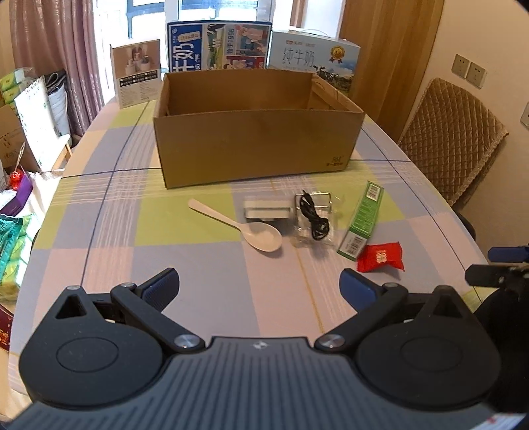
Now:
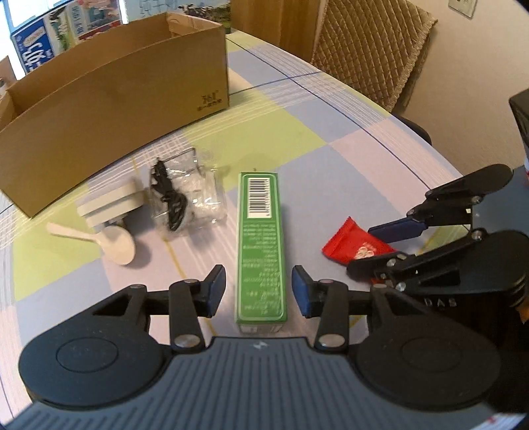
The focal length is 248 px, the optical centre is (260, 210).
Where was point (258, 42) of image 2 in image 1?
[367, 119]
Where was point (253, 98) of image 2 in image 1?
[361, 169]
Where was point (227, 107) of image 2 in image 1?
[343, 170]
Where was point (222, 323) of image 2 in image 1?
[322, 308]
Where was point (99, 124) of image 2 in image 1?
[262, 147]
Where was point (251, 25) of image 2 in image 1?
[359, 95]
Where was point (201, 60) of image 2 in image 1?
[343, 132]
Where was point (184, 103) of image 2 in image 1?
[321, 157]
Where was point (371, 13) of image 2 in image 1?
[458, 114]
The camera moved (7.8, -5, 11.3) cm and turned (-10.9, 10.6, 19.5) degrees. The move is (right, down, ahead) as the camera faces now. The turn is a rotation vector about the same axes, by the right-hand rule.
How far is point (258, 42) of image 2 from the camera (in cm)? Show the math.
In image 1: (367, 119)
Lens distortion: too large to triangulate
Depth by eye ~ 51.3 cm
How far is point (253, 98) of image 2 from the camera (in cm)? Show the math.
In image 1: (361, 169)
Lens distortion: too large to triangulate
Depth by eye ~ 36.0 cm
